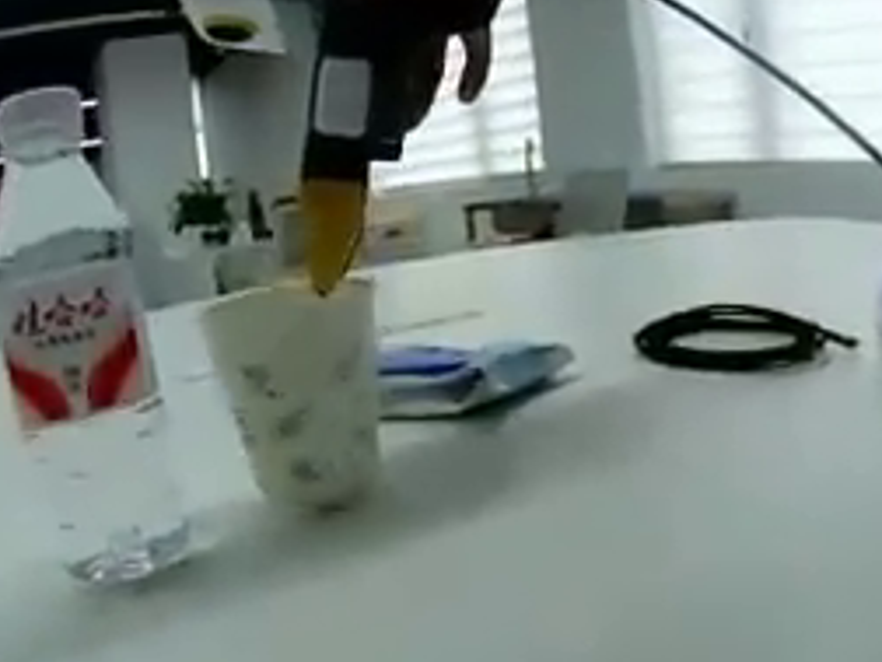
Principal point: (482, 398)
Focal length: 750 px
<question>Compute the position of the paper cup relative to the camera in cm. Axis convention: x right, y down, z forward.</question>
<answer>(-5.6, -2.9, 26.5)</answer>
